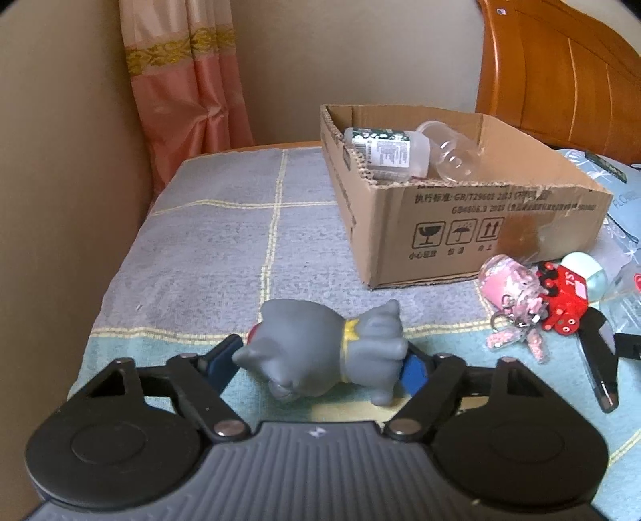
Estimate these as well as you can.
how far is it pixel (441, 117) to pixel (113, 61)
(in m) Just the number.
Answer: 0.598
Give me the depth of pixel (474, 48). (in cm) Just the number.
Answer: 65.1
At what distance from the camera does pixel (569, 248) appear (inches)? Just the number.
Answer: 7.8
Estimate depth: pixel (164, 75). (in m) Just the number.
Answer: 0.419
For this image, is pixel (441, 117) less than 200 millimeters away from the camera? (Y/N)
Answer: N
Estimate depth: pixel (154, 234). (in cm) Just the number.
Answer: 24.5
